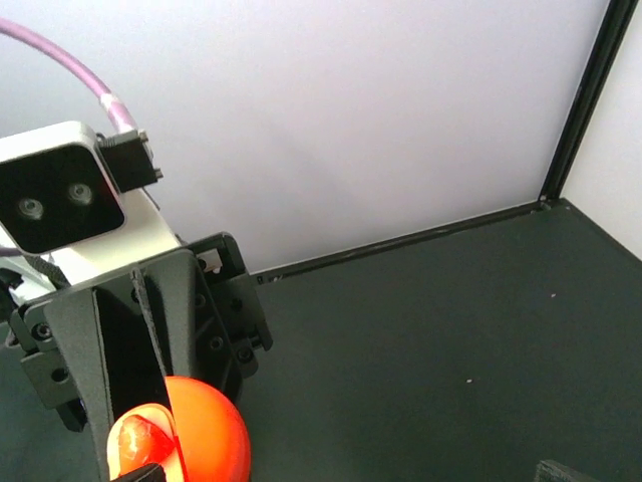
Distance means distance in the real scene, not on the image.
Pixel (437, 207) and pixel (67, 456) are 0.712 m apart.
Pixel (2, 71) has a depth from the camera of 0.506 m.
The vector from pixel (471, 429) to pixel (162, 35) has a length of 0.617 m.
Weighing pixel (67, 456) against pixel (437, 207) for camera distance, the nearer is pixel (67, 456).
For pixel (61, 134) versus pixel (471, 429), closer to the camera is pixel (61, 134).
